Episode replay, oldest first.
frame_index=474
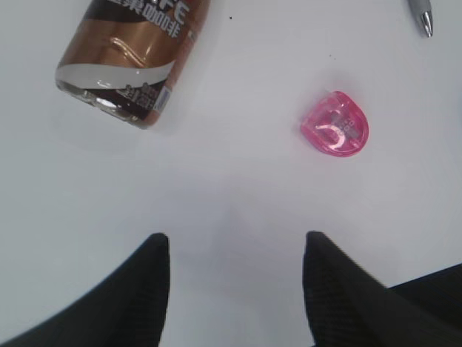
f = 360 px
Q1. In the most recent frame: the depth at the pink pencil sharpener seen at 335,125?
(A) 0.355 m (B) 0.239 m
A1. (B)

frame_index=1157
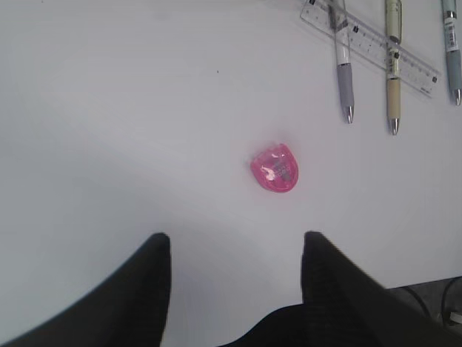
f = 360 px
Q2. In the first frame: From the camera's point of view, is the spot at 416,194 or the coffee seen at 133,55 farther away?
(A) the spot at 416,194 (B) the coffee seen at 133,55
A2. (A)

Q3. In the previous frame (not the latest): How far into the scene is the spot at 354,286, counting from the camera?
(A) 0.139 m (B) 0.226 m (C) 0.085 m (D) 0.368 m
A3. (C)

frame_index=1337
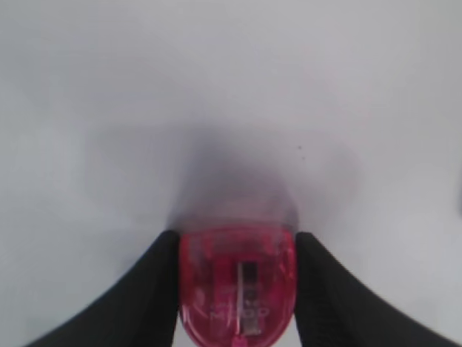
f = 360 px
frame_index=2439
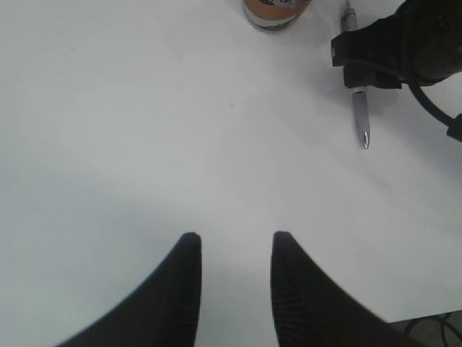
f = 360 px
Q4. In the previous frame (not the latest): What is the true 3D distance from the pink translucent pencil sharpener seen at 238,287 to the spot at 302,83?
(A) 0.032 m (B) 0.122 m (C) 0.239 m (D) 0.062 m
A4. (D)

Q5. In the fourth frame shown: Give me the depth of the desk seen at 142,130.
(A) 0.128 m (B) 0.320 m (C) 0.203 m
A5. (B)

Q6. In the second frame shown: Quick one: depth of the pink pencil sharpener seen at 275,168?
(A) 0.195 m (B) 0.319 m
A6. (B)

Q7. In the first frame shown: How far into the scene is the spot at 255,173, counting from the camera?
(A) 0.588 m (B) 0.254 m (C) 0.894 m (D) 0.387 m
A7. (B)

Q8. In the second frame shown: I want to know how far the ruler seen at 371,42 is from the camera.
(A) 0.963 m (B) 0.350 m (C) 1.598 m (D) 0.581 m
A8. (B)

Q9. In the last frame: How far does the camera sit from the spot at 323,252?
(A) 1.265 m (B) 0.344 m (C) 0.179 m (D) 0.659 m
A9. (B)

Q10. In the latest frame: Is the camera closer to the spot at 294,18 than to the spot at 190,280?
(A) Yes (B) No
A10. (B)

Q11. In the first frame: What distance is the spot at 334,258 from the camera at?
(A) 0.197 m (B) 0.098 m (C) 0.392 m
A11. (B)

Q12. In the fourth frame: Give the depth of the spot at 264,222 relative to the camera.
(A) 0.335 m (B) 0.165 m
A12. (A)

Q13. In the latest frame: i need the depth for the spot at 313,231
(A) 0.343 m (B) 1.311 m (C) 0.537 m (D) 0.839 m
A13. (A)

